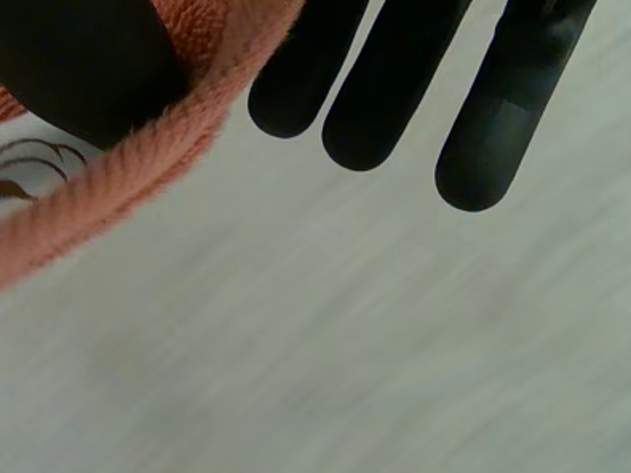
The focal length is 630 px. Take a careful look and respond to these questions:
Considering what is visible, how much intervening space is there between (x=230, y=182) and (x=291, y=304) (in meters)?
0.111

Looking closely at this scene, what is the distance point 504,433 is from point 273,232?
24.0cm

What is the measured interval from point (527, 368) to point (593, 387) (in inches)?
2.04

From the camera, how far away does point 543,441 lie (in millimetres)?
512

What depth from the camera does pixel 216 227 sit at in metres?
0.514

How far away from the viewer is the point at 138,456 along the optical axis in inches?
19.47

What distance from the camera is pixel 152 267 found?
507mm

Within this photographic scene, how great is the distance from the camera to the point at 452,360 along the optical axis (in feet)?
1.681

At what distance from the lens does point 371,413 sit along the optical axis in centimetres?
51.2

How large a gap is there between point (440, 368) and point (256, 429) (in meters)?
0.153

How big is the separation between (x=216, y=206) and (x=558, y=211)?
274 millimetres

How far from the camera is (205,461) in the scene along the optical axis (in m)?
0.504

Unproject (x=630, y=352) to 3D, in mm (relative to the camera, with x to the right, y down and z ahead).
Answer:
(244, 89, 510)

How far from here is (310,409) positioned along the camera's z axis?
0.509 m

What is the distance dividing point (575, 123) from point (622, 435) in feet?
0.805

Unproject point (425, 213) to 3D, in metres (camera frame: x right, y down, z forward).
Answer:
(0.088, -0.019, 0.514)

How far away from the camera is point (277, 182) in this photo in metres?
0.517

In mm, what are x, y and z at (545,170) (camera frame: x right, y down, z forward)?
(183, -54, 511)
